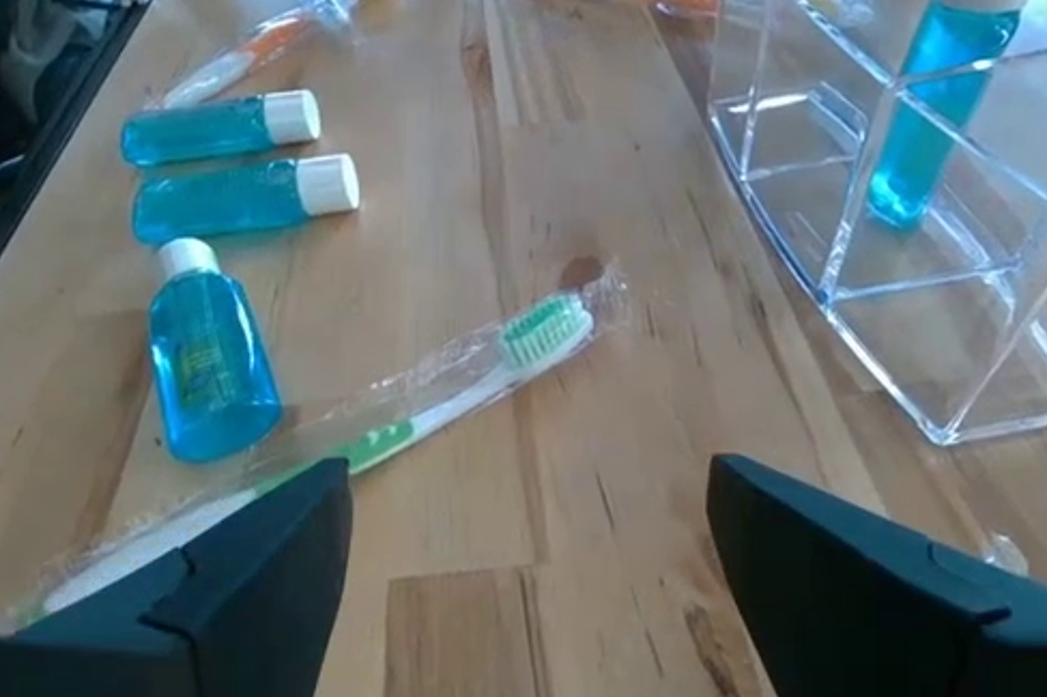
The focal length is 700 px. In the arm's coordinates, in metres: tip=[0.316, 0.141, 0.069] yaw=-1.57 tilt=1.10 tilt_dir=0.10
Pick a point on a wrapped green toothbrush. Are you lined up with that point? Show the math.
Wrapped green toothbrush: at (443, 394)
Where the gripper would land, going straight down: (583, 652)
Error right in the picture ≈ -0.035 m
Error up in the picture ≈ 0.079 m
Picture right, in the arm's axes = (cos(yaw), sin(yaw)) = (cos(-1.57), sin(-1.57)) = (0.001, -1.000)
Picture up, in the arm's axes = (-sin(yaw), cos(yaw)) = (1.000, 0.001)
Move = error right × picture right + error up × picture up = -0.035 × (0.001, -1.000) + 0.079 × (1.000, 0.001) = (0.079, 0.035) m
Target = tip + move = (0.316, 0.141) + (0.079, 0.035) = (0.395, 0.176) m
Length of the move = √(0.079² + 0.035²) = 0.086 m
Lined up (within 0.02 m)? 0.086 ≥ 0.02, so no
